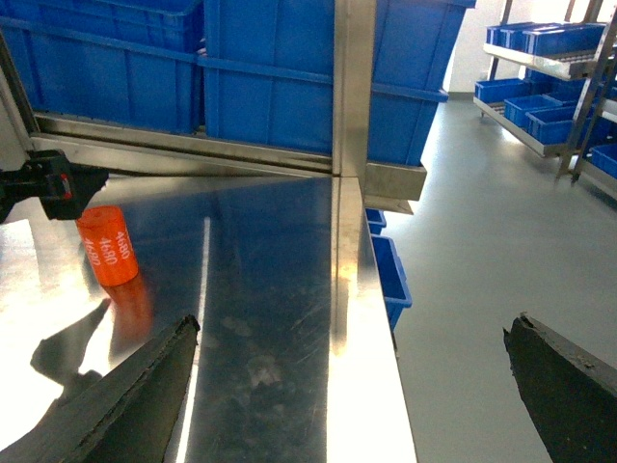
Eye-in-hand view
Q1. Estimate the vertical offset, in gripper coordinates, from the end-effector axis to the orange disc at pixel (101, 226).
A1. 0.123 meters down

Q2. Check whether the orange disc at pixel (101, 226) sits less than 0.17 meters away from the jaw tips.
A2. No

